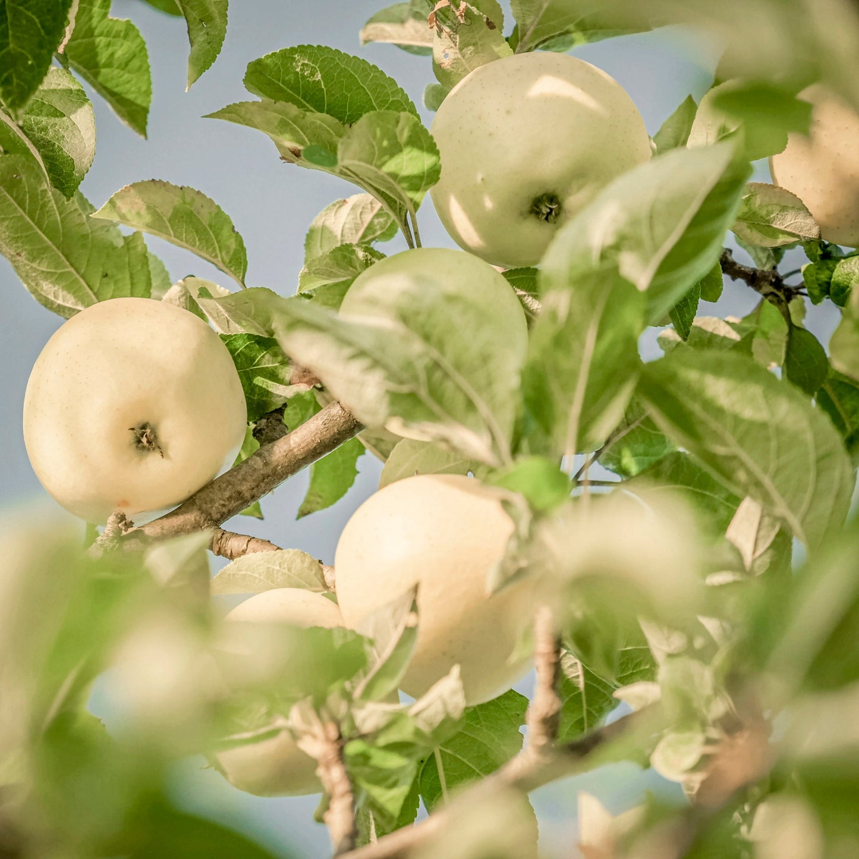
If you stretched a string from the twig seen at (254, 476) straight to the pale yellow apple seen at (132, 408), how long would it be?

5.3 centimeters.

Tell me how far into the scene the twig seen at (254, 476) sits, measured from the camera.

50.2 centimeters.

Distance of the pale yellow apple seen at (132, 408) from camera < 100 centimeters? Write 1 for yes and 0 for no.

1

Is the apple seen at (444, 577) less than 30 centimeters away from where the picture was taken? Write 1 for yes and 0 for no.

0

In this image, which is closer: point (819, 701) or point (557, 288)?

Point (819, 701).

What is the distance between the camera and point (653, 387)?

32.3 centimeters.

